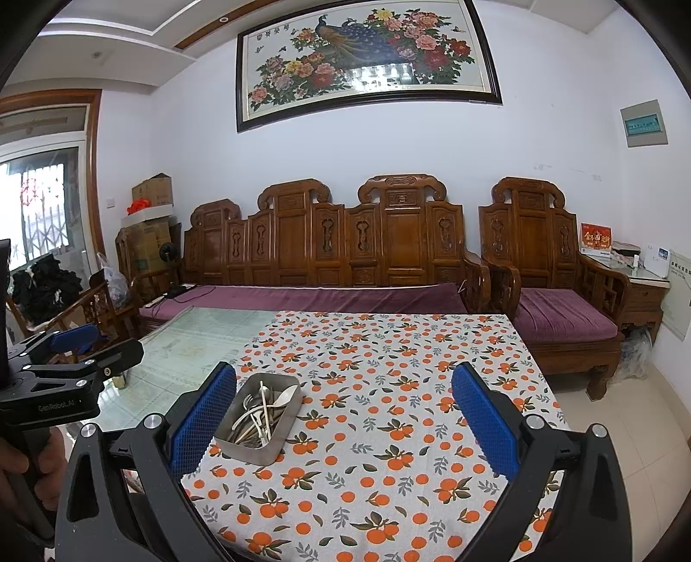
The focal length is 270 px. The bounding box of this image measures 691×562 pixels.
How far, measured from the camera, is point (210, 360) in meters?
0.721

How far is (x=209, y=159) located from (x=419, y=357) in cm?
208.6

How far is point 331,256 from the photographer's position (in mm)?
1630

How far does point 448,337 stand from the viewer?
74.4 cm

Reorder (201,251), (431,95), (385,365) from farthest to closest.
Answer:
1. (201,251)
2. (431,95)
3. (385,365)

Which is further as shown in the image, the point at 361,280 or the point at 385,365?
the point at 361,280

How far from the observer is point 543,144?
1117 millimetres

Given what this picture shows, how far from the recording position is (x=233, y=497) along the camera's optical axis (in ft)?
1.013

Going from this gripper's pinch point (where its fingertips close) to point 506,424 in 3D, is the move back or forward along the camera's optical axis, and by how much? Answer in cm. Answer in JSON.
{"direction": "back", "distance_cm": 6.1}

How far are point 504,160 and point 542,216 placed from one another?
0.409 metres

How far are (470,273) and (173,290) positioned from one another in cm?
197.7

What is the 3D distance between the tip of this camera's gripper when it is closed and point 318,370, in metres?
0.555

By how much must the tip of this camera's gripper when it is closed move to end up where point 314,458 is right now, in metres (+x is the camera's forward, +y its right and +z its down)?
(0.271, -0.053, 0.255)

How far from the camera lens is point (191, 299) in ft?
5.265

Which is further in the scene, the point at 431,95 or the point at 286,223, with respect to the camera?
the point at 286,223

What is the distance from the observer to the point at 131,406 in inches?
19.45

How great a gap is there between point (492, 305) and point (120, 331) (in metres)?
2.402

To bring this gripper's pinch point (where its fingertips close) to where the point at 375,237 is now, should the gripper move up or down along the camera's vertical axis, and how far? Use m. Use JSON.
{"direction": "up", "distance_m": 0.359}

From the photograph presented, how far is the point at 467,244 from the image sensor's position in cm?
147.1

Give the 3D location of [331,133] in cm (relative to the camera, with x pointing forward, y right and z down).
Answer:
(148.6, -8.2, -100.7)

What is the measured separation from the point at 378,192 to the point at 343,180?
0.767ft

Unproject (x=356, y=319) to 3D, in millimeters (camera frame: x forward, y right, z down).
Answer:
(915, 43, 95)

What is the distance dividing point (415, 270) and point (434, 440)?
1180 mm

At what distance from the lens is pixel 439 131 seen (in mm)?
1307

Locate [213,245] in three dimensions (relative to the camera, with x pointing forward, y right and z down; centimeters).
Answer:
(189.1, -102.7, -36.1)

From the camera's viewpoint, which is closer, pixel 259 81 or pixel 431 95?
pixel 431 95

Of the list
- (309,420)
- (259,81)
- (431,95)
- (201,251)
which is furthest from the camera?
(201,251)
